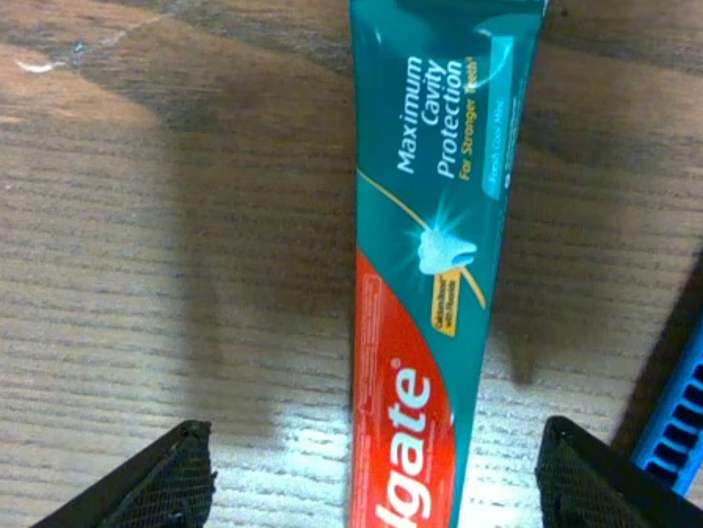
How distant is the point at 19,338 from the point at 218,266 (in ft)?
0.160

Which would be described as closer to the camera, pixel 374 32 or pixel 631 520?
pixel 631 520

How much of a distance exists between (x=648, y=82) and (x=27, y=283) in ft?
0.434

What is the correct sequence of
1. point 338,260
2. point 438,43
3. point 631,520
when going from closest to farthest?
point 631,520 < point 438,43 < point 338,260

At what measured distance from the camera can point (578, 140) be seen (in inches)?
3.83

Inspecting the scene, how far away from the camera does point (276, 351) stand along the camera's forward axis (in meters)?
0.110

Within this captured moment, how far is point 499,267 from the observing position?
10.3 centimetres

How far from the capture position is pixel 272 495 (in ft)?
0.386

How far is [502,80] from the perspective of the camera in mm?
83

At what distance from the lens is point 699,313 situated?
103 millimetres

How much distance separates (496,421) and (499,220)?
0.159 ft

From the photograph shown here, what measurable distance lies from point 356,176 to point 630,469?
0.062 metres

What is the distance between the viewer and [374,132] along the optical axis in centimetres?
8.7

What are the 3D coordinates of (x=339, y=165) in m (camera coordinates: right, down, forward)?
(-0.002, -0.019, 0.101)

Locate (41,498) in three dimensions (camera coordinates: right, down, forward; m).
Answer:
(-0.074, 0.056, 0.121)

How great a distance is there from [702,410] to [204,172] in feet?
0.357

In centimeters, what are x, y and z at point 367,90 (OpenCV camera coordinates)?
(0.3, -3.0, 8.7)

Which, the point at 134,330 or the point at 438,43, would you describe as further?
the point at 134,330

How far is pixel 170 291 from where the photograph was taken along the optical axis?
0.109m

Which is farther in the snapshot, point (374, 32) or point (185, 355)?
point (185, 355)

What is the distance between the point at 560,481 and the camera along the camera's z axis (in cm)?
8.5

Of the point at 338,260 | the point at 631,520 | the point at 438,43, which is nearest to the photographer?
the point at 631,520
